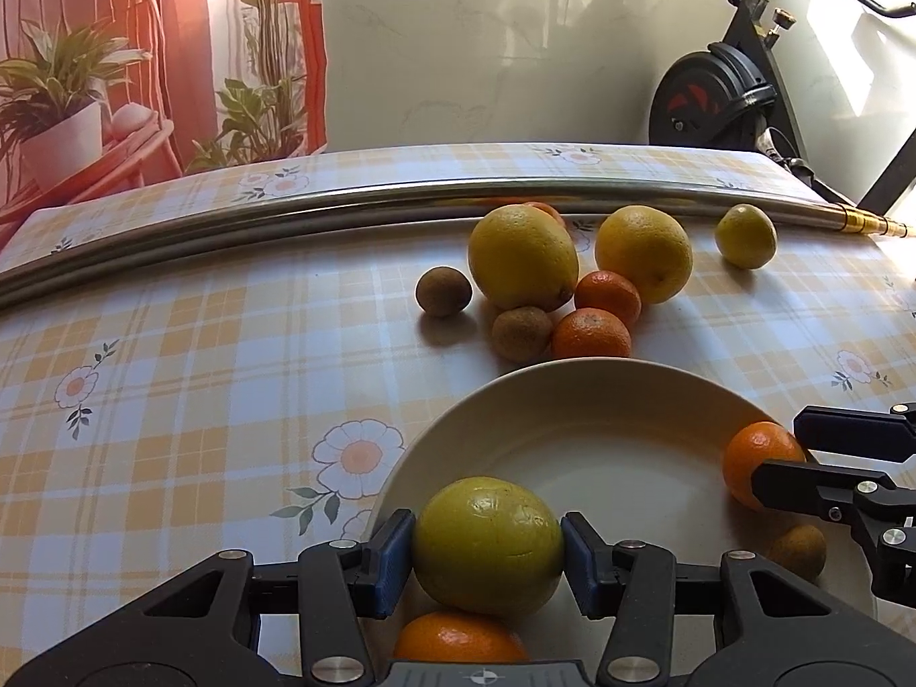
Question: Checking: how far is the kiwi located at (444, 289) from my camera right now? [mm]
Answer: 251 mm

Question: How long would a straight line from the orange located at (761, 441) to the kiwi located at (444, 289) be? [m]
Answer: 0.166 m

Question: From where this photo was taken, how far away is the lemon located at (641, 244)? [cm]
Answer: 25.1 cm

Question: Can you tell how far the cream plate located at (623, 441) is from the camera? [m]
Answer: 0.213 m

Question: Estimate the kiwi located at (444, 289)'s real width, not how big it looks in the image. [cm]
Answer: 2.7 cm

